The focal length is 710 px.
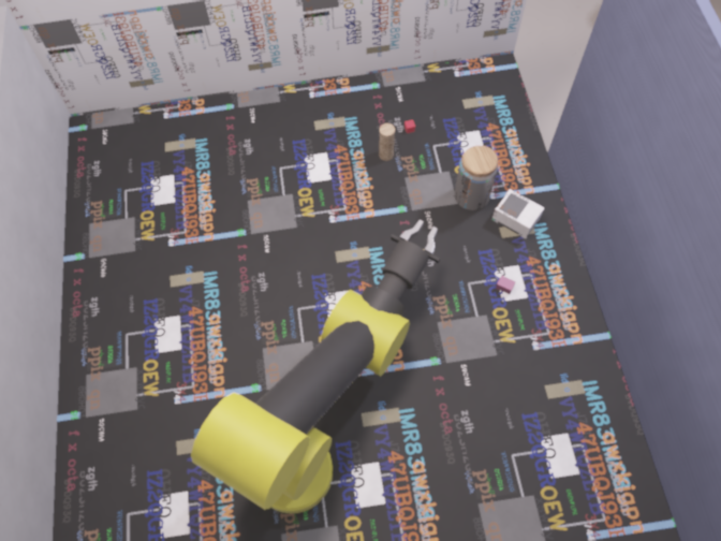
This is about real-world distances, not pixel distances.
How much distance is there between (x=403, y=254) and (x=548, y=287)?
0.330 metres

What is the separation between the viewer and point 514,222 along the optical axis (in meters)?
1.416

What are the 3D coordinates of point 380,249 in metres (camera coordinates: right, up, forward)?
(0.040, 0.042, 1.432)

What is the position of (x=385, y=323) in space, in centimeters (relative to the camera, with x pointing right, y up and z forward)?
(4.1, -8.8, 117.5)

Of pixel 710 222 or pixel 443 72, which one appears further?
pixel 443 72

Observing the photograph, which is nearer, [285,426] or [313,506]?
[285,426]

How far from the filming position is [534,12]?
2644mm

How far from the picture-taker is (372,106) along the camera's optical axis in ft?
5.240

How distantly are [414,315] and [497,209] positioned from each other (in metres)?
0.270

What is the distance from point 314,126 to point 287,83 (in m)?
0.158

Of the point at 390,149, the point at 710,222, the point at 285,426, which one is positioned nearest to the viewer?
the point at 285,426

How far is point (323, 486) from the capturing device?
118.9 cm

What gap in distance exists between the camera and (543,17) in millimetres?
2630

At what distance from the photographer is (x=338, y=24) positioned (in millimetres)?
1522

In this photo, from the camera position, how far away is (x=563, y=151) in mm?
1944

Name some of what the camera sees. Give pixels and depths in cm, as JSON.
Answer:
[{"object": "cylinder", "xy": [386, 142], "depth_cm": 147.2}, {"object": "jar", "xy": [475, 177], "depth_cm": 136.7}, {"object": "box", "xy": [517, 214], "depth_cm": 141.3}]

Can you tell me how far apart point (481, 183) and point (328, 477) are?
61.6cm

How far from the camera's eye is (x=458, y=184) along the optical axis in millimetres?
1421
